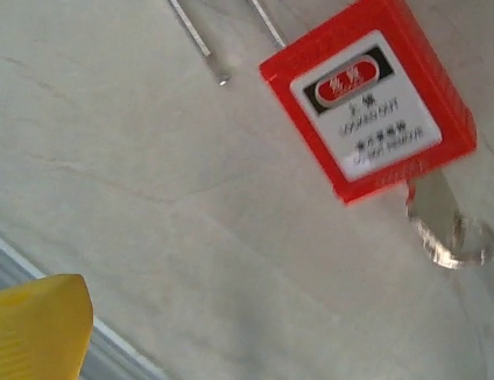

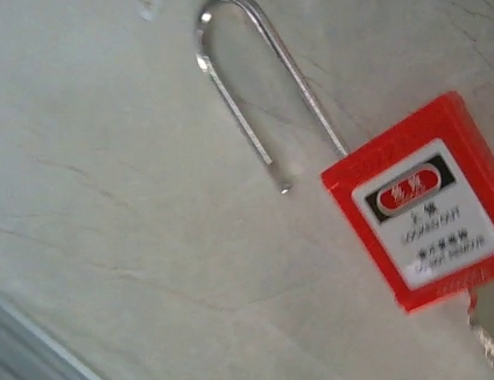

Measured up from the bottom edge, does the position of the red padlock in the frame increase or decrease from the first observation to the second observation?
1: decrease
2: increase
1

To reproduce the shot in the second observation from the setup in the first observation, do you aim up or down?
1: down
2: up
2

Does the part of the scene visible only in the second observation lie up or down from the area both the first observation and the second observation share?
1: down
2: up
2

